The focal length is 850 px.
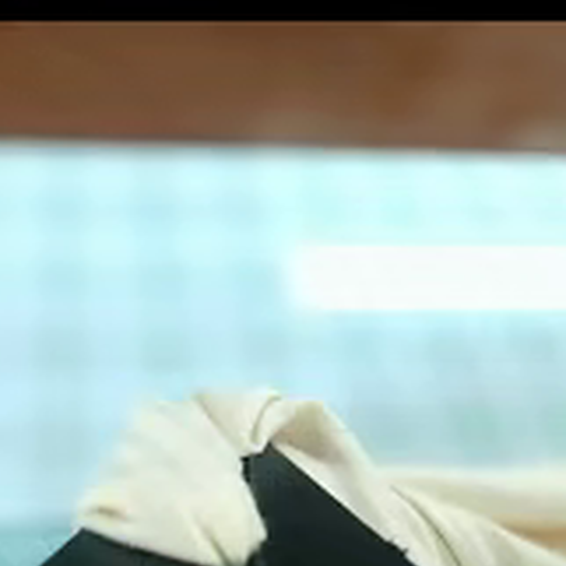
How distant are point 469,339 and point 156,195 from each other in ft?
0.930

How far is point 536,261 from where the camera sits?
76.8 cm

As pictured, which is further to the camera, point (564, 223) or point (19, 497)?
point (564, 223)

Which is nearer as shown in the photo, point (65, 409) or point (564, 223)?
point (65, 409)

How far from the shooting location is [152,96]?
0.776 m

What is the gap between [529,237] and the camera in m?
0.787

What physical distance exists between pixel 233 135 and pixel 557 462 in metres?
0.390

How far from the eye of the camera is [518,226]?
792 mm

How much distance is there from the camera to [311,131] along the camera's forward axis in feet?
2.617

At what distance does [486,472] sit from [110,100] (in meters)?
0.452

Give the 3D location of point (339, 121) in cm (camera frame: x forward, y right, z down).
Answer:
(81.7, 5.3, -15.4)

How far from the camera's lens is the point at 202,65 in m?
0.773

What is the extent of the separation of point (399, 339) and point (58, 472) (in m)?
0.288

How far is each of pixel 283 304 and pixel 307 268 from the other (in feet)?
0.148

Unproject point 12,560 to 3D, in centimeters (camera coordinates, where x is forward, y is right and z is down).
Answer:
(49.0, -16.2, 16.6)

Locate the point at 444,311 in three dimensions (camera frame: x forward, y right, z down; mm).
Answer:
(707, 134, 24)

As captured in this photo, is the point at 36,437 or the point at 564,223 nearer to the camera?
the point at 36,437

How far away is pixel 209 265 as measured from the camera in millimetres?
677

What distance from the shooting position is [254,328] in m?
0.648

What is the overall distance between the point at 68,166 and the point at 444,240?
33.1cm

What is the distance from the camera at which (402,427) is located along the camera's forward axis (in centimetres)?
62.5
